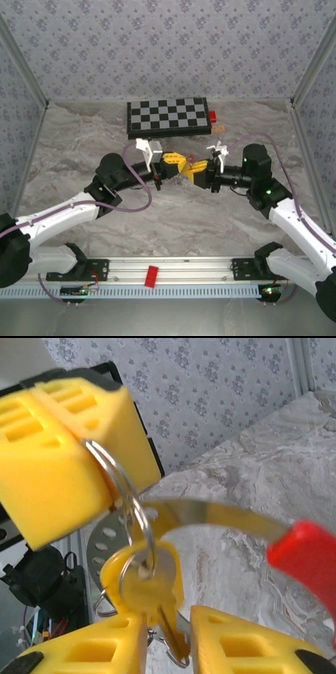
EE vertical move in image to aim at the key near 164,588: Up
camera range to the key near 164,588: 8.8 cm
